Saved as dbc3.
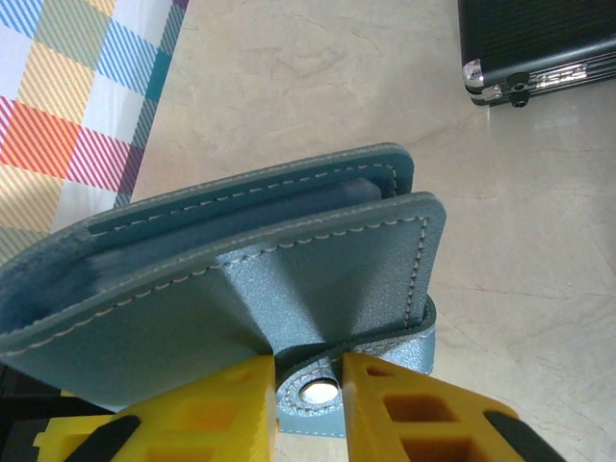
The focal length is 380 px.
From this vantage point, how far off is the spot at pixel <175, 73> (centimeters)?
From the look of it, the spot at pixel <175, 73> is 59.8 cm from the camera.
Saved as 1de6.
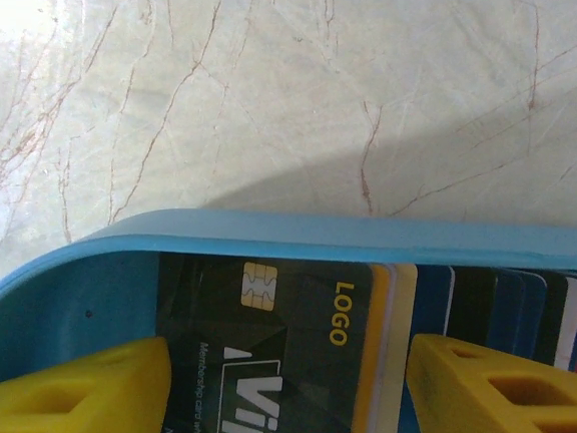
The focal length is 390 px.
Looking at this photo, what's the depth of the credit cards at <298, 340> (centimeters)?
Seen from the camera, the credit cards at <298, 340> lie at a depth of 9.2 cm.
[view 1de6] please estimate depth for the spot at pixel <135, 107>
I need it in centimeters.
The spot at pixel <135, 107> appears at a camera distance of 10.2 cm.
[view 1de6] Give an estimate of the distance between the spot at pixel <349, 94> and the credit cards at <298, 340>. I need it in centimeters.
Going straight from the spot at pixel <349, 94> to the credit cards at <298, 340> covers 6.5 cm.
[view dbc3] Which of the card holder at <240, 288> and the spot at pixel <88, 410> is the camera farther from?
Depth comparison of the card holder at <240, 288> and the spot at pixel <88, 410>: the farther is the spot at pixel <88, 410>.
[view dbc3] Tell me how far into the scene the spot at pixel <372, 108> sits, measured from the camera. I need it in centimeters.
The range from the camera to the spot at pixel <372, 108> is 40.5 cm.
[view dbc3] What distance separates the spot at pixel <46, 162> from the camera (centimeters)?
The distance between the camera and the spot at pixel <46, 162> comes out to 56.0 cm.
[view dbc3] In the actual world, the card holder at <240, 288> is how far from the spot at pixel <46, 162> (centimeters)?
Going straight from the card holder at <240, 288> to the spot at pixel <46, 162> covers 62.8 cm.
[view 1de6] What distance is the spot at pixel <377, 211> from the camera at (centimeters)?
From where the picture was taken, the spot at pixel <377, 211> is about 11.3 cm away.
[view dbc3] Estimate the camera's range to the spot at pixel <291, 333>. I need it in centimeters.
The depth of the spot at pixel <291, 333> is 8.1 cm.
